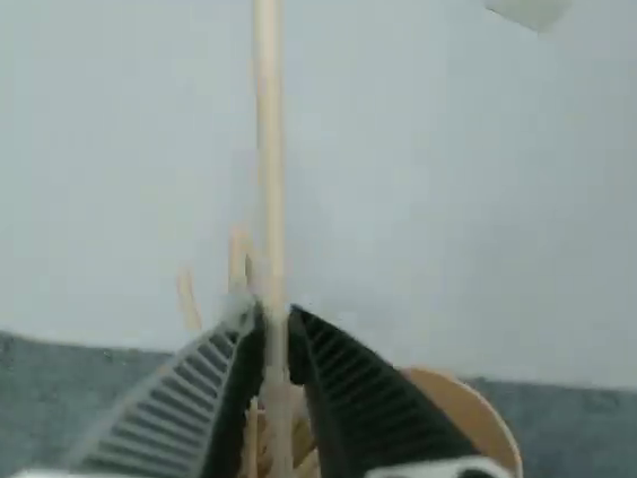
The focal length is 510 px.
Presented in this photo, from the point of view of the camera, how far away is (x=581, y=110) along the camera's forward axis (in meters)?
0.38

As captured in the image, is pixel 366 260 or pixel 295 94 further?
pixel 366 260

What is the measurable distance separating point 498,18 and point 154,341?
37.1 centimetres

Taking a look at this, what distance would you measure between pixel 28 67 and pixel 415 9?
23.7cm

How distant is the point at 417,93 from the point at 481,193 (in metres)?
0.10

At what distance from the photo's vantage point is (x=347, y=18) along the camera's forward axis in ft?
1.03

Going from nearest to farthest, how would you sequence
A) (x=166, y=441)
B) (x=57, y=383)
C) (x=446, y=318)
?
(x=166, y=441), (x=57, y=383), (x=446, y=318)

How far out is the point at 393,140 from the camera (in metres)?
0.37

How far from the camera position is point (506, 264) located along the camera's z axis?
17.99 inches

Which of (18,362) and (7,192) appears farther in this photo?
(18,362)

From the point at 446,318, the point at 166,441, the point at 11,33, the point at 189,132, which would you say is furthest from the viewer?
the point at 446,318

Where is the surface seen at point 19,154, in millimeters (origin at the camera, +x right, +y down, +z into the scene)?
(-199, -56, 335)

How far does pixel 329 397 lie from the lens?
0.10m

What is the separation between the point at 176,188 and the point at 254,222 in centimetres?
6.4

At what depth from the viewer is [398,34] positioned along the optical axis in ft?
1.07

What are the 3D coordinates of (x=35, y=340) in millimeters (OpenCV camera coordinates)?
(-242, 87, 429)

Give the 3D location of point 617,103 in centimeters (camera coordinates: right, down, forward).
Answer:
(21.5, -9.8, 37.7)

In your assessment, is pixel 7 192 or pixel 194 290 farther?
pixel 194 290

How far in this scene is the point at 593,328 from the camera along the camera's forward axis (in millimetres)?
528

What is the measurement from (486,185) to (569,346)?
0.799ft

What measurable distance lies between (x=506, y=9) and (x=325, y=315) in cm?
27.8

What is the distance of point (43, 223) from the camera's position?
0.37 meters

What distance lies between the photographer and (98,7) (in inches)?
11.43
